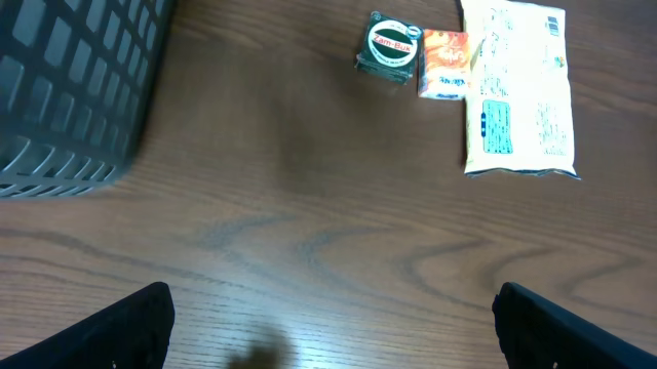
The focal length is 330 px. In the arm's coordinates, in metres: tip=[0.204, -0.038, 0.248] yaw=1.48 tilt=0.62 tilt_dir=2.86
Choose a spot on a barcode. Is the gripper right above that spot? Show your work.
Barcode: pixel (552, 24)
Spot straight below the gripper: (296, 255)
Gap right in the image ≈ 0.281 m
Gap up in the image ≈ 0.262 m
Image right, in the arm's axes = (cos(yaw), sin(yaw)) = (cos(1.48), sin(1.48)) = (0.091, 0.996)
Image up, in the arm's axes = (-sin(yaw), cos(yaw)) = (-0.996, 0.091)
Move = gap right · image right + gap up · image up = 0.281 · (0.091, 0.996) + 0.262 · (-0.996, 0.091) = (-0.235, 0.304) m
Goal = tip + move = (0.204, -0.038) + (-0.235, 0.304) = (-0.031, 0.266) m
Distance to move = √((-0.235)² + 0.304²) = 0.384 m
Lined up (within 0.02 m)? 0.384 ≥ 0.02, so no
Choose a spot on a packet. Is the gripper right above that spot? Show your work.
Packet: pixel (518, 121)
Spot straight below the gripper: (296, 255)
Gap right in the image ≈ 0.232 m
Gap up in the image ≈ 0.144 m
Image right, in the arm's axes = (cos(yaw), sin(yaw)) = (cos(1.48), sin(1.48)) = (0.091, 0.996)
Image up, in the arm's axes = (-sin(yaw), cos(yaw)) = (-0.996, 0.091)
Move = gap right · image right + gap up · image up = 0.232 · (0.091, 0.996) + 0.144 · (-0.996, 0.091) = (-0.122, 0.244) m
Goal = tip + move = (0.204, -0.038) + (-0.122, 0.244) = (0.082, 0.206) m
Distance to move = √((-0.122)² + 0.244²) = 0.273 m
Lined up (within 0.02 m)? 0.273 ≥ 0.02, so no
